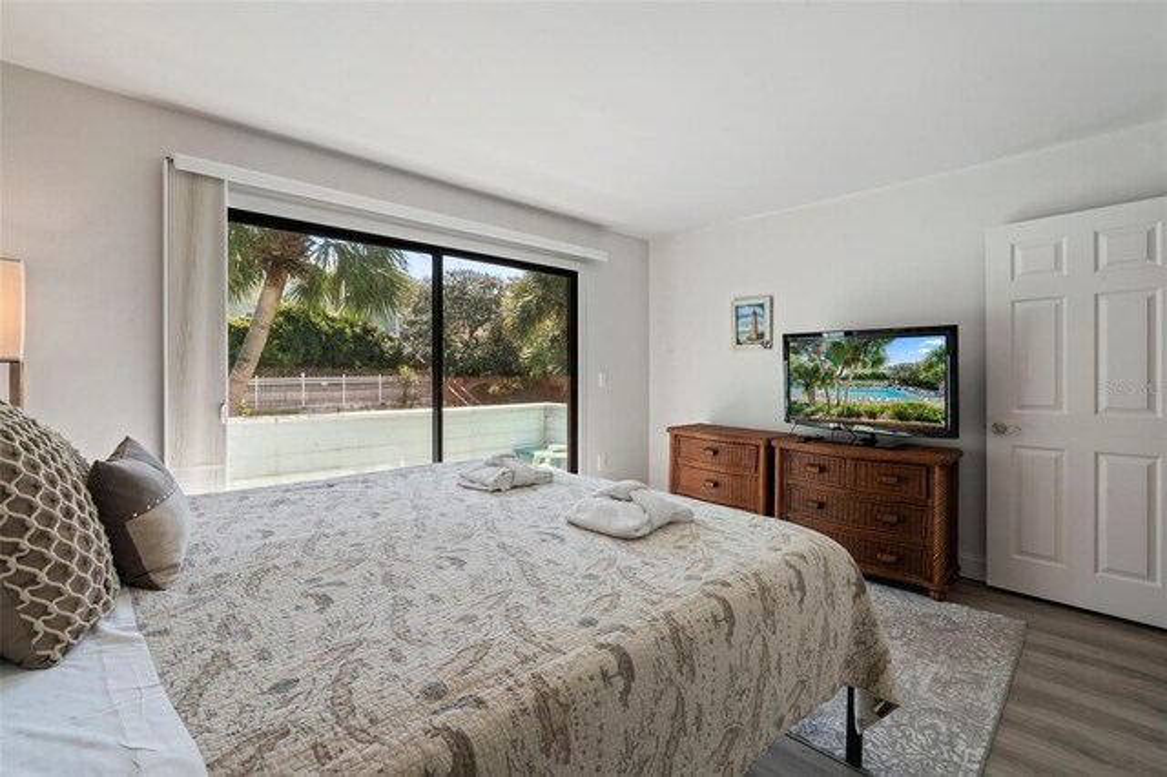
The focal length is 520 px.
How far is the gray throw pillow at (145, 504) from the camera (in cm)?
121.8
